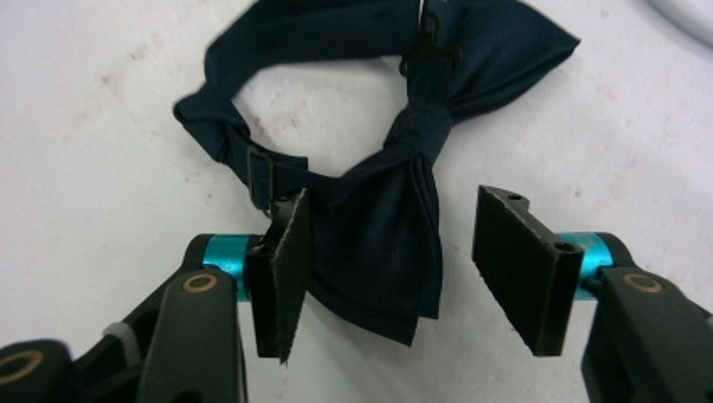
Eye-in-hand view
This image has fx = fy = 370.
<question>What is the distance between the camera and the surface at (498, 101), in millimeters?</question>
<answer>118</answer>
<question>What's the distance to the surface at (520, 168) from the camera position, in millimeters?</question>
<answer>119</answer>
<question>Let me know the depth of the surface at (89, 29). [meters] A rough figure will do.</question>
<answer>0.16</answer>
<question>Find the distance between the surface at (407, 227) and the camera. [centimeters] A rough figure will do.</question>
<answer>9</answer>
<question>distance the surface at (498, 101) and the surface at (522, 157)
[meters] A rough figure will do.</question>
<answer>0.02</answer>
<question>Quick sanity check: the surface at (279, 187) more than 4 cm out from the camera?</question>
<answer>yes</answer>
